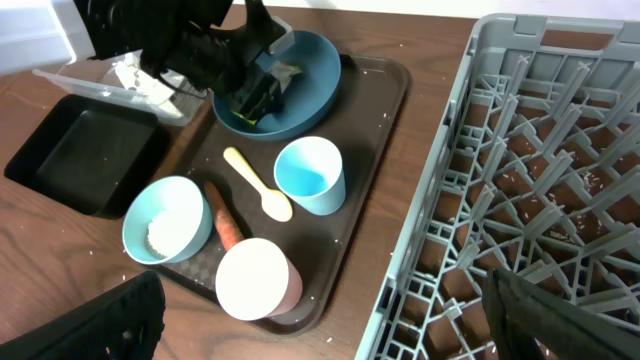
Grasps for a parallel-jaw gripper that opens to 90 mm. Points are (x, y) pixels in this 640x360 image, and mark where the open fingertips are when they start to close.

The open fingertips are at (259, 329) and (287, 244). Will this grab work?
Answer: Yes

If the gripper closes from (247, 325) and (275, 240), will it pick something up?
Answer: Yes

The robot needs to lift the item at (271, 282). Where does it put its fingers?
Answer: [[245, 325], [280, 241]]

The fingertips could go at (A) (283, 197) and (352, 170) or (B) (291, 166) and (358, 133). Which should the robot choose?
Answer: A

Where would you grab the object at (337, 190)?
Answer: [[285, 202], [350, 164]]

